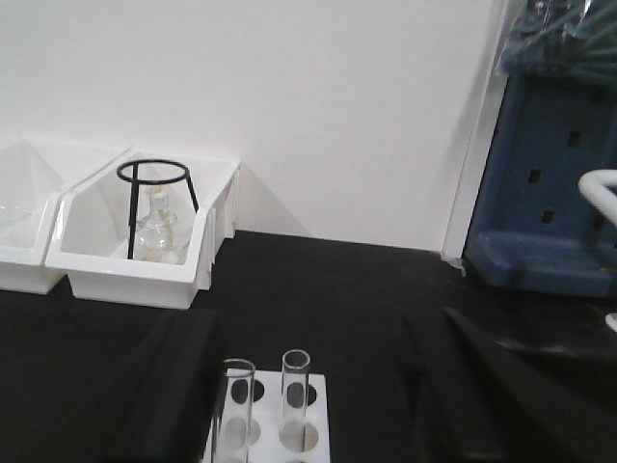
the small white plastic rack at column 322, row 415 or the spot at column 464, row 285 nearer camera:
The small white plastic rack at column 322, row 415
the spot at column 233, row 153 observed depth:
67.7 centimeters
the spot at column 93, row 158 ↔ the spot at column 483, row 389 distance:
69.0 centimeters
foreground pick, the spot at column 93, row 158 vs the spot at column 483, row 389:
The spot at column 483, row 389
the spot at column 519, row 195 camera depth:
64.5 centimeters
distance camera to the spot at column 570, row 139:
61.1 centimeters
